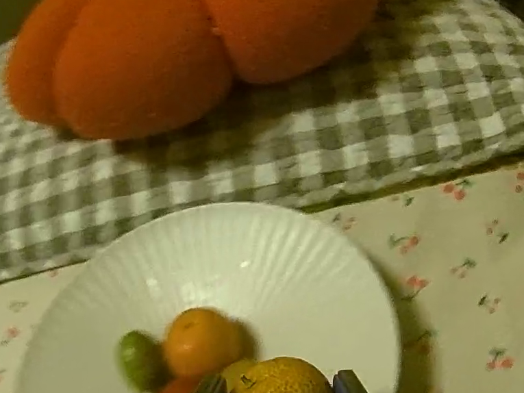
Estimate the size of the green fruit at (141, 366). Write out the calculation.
Real size ≈ 3.4 cm
Edges: (134, 331), (147, 392)
Size in the image = √((147 - 134)² + (392 - 331)²) = 62 px
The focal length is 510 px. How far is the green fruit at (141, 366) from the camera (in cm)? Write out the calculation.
Distance from the camera = focal length · real size / size in the image = 510 · 3.4 / 62 = 28.0 cm
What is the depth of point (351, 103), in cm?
33.4
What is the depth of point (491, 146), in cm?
29.3
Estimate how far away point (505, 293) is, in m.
0.26
